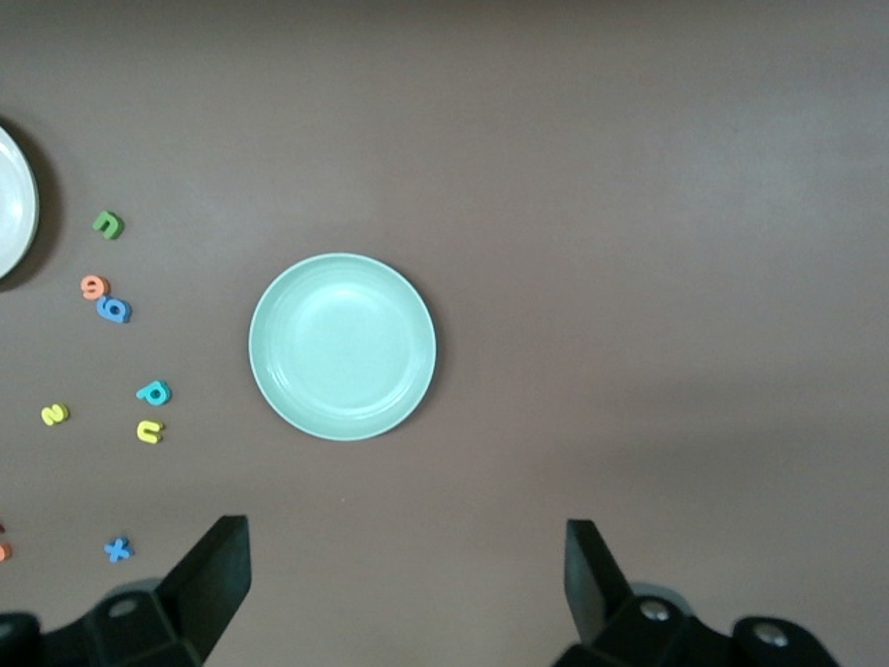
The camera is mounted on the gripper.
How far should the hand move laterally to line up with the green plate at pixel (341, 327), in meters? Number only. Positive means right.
-0.101
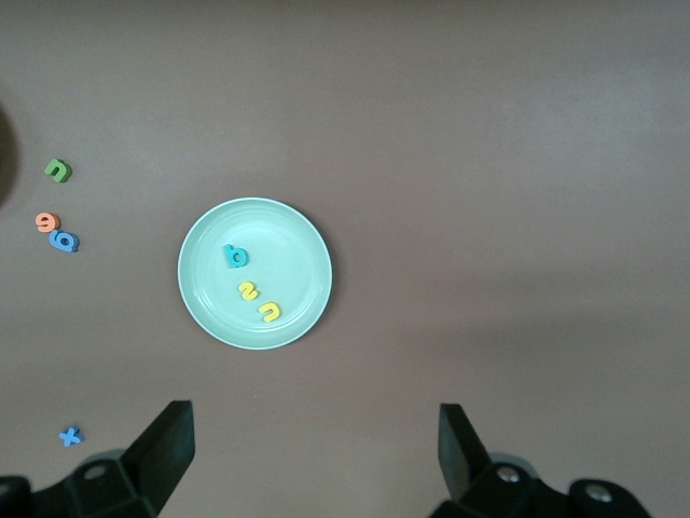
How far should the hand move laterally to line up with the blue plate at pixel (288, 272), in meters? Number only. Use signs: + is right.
-0.064
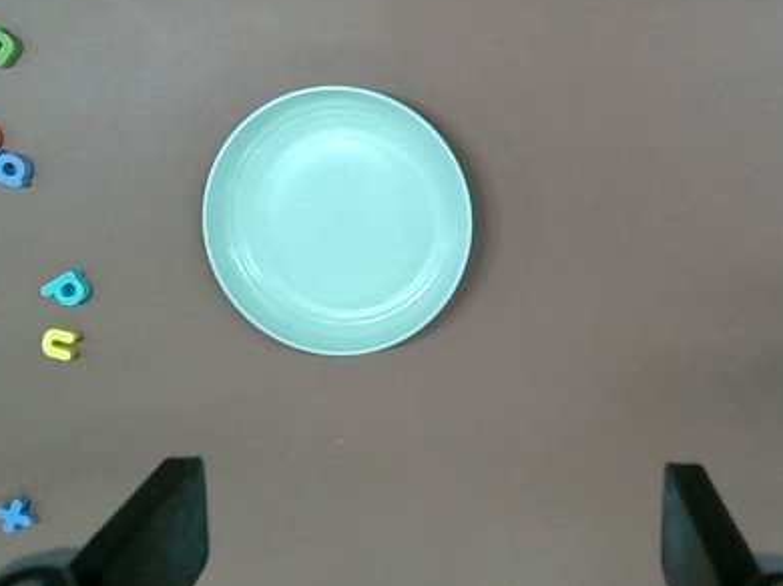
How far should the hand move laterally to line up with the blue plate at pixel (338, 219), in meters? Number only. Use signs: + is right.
-0.102
